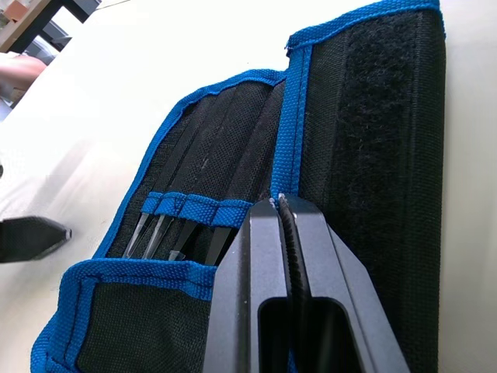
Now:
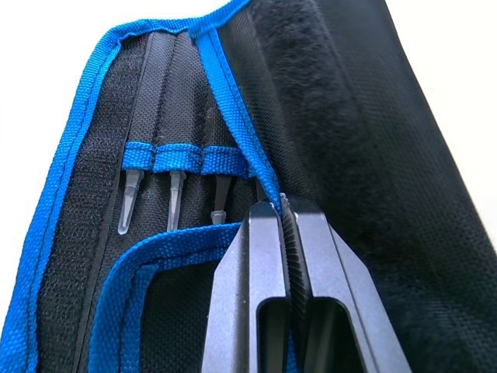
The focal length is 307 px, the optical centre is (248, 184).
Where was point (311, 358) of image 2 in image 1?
on the gripper
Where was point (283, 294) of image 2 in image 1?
on the gripper
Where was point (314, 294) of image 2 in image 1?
on the gripper
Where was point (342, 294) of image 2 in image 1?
on the gripper
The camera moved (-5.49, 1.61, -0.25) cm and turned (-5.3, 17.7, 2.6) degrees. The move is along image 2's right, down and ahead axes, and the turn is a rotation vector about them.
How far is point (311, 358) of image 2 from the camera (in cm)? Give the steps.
Same point in image 1: it moves with the camera, so can't triangulate
Depth by eye ≈ 6.0 cm
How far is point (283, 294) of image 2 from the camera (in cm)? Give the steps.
Same point in image 1: it moves with the camera, so can't triangulate
Depth by eye ≈ 5.7 cm
